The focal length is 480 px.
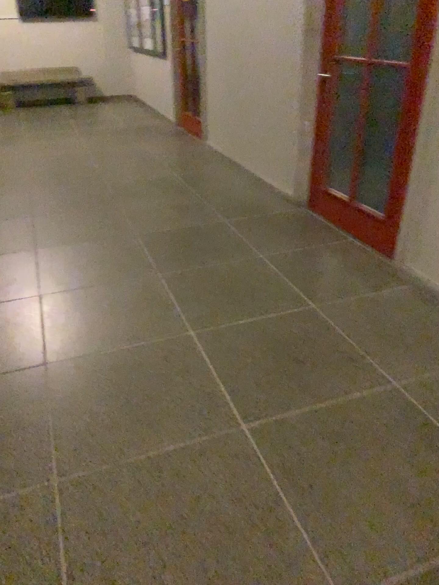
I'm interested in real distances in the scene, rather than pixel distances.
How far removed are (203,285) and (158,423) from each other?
42.9 inches

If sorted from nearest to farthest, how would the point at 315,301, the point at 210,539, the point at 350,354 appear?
the point at 210,539 → the point at 350,354 → the point at 315,301

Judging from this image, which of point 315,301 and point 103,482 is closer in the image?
point 103,482

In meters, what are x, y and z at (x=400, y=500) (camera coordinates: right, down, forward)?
(0.58, 0.68, 1.54)

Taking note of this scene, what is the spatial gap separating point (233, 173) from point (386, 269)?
7.44ft

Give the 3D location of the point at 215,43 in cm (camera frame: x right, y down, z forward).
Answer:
(-4, -246, 491)

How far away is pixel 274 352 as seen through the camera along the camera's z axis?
7.36ft

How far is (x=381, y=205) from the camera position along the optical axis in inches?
119

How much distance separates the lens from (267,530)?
57.6 inches

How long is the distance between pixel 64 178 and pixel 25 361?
2.94 m

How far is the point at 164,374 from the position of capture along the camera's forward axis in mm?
2115

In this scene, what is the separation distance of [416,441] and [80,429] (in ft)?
4.07

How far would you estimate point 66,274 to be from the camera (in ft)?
9.75

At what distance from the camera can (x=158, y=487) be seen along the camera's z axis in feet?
5.26

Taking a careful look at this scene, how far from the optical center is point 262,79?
4.10 metres

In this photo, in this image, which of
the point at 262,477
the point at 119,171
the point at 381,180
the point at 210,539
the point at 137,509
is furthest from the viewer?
the point at 119,171

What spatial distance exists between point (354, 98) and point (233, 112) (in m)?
1.94

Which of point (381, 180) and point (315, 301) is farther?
point (381, 180)

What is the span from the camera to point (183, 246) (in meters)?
3.28

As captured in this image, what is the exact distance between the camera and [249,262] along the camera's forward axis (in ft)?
10.0

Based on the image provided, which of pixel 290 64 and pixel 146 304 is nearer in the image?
pixel 146 304

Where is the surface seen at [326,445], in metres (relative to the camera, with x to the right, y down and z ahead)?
(0.39, 0.58, 1.75)

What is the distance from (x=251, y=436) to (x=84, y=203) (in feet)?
9.52
